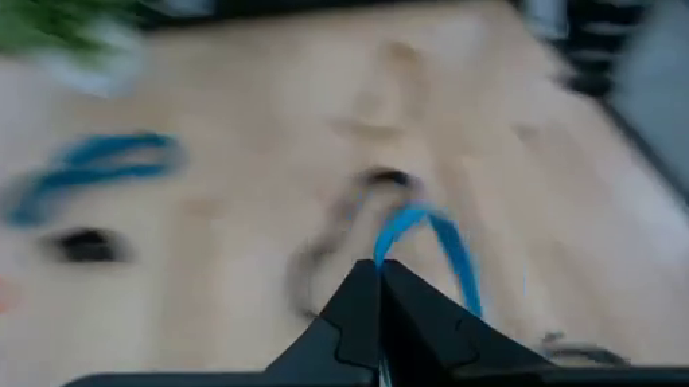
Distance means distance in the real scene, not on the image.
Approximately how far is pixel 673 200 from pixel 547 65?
0.622ft

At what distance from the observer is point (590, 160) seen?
38.0 centimetres

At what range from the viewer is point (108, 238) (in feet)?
1.040

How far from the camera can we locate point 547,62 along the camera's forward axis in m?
0.470

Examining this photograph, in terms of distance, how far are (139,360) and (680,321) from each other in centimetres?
35.3

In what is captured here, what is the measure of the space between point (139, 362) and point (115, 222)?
122mm

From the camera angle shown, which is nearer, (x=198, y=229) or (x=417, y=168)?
(x=198, y=229)

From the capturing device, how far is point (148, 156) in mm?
388

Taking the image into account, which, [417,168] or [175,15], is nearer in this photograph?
[417,168]

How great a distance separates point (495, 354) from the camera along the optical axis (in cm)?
6.1

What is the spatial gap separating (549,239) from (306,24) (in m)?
0.369

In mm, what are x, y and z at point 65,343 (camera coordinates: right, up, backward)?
(-186, -100, -282)

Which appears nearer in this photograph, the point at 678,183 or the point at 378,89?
the point at 678,183

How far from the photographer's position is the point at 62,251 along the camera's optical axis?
0.316 meters

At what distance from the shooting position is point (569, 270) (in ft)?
1.026

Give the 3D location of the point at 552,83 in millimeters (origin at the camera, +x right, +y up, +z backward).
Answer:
(211, 111, -447)

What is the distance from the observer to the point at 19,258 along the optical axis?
323 millimetres
